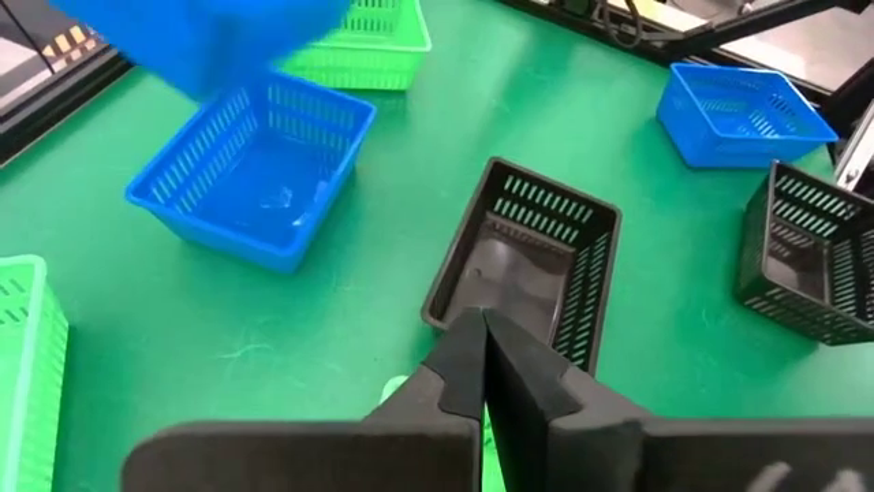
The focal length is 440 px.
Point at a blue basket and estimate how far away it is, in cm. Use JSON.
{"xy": [243, 178], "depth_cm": 34.7}
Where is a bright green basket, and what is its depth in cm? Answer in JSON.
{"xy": [32, 316], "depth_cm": 22.4}
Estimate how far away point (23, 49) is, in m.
1.458
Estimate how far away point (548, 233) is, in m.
0.375
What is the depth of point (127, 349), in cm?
27.3
